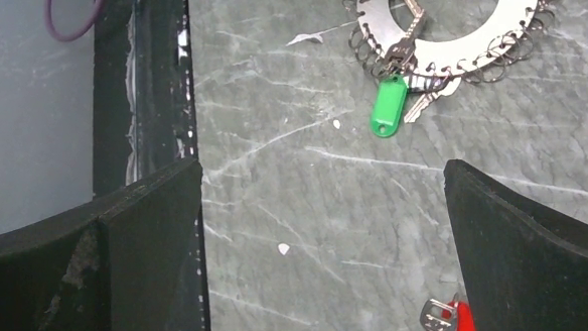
Say someone nudges the green-tagged key at (389, 106) straight away from the middle of the picture. Would it slide right or left? Return JSON.
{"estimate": "right"}
In a mirror-image copy of this picture, where would the green-tagged key at (389, 106) be relative to the black rail at (143, 79): right or left? Return JSON.
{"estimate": "left"}
Looking at a see-through print of this image from behind, is the black rail at (143, 79) to the left or right of the red-tagged key at (450, 326)? Return JSON.
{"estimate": "right"}
When the gripper slides sideways to push the red-tagged key at (450, 326), which side of the gripper leads, right or left, from the camera's view? Return JSON.
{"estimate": "right"}
Suppose the image is mirrored top-to-bottom; is the black rail at (143, 79) then positioned higher in it than the red-tagged key at (450, 326)? Return JSON.
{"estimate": "no"}
